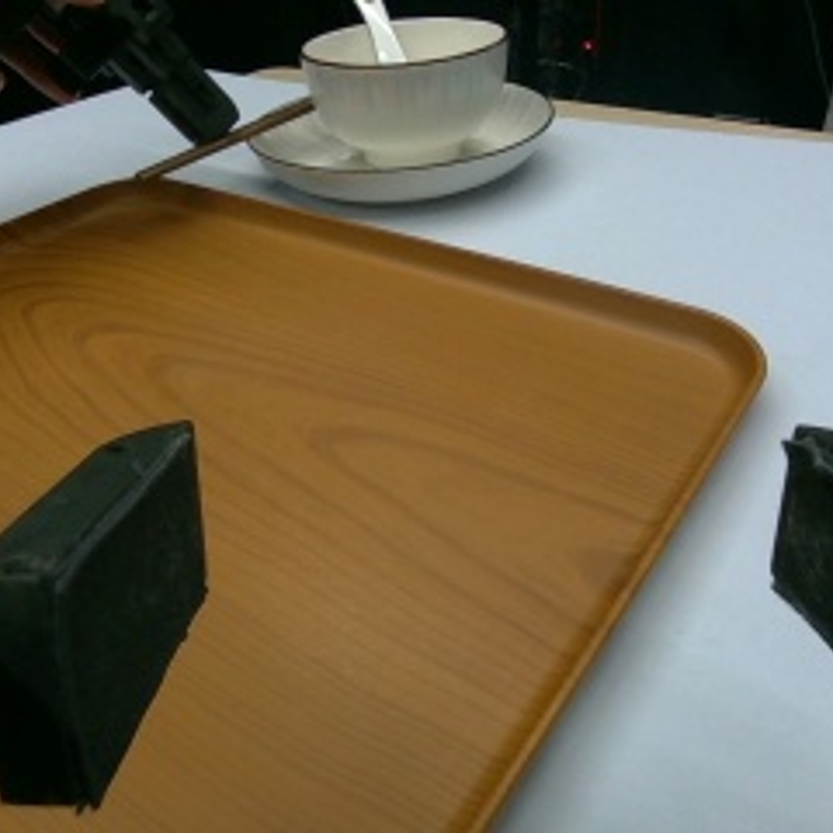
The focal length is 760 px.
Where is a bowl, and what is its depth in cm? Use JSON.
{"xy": [404, 112], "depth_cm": 39.0}
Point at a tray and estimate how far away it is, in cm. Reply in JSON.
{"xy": [466, 411], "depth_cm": 25.8}
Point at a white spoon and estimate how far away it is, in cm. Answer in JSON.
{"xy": [380, 36], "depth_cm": 45.1}
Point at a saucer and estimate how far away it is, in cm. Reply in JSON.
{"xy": [432, 182], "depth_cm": 37.9}
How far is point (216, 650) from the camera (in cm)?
18.8
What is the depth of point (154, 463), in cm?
8.1
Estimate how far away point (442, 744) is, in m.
0.17
